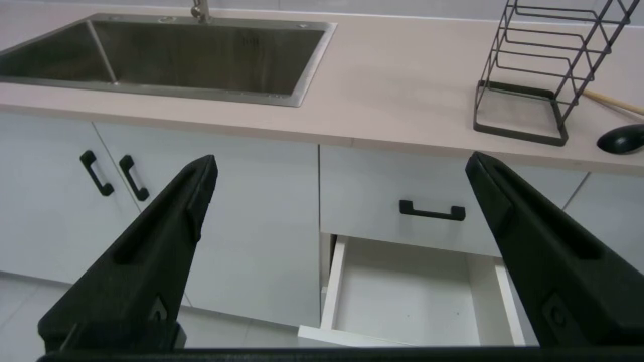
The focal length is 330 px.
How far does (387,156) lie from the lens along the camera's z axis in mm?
485

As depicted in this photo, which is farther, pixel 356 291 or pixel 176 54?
pixel 176 54

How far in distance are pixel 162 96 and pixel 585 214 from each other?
69.6cm

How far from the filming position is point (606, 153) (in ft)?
1.42

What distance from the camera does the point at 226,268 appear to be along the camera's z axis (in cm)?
78.4

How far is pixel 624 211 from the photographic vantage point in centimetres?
48.1

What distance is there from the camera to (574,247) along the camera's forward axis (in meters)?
0.08

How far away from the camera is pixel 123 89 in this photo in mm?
569

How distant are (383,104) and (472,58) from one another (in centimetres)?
28.3

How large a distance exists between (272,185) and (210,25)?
0.53 m

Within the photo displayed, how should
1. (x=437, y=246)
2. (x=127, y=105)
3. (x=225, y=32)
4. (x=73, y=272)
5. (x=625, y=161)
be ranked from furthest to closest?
1. (x=73, y=272)
2. (x=225, y=32)
3. (x=437, y=246)
4. (x=127, y=105)
5. (x=625, y=161)

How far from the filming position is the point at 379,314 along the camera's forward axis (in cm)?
69.7

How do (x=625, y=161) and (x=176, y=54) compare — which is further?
(x=176, y=54)

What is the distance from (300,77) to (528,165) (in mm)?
390

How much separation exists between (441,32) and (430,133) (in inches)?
18.38

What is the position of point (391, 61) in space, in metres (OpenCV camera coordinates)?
(0.144, -0.252, 0.660)

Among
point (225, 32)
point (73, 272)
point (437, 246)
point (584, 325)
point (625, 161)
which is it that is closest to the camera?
point (584, 325)

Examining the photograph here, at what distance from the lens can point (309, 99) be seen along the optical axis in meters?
0.54

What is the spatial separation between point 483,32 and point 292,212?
0.65 metres

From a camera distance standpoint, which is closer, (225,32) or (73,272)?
(225,32)

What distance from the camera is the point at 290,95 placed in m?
0.55

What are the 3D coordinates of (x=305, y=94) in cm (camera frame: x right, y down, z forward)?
(-2.5, -15.6, 55.4)

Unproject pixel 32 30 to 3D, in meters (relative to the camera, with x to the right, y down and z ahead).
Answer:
(-0.734, -0.401, 0.841)
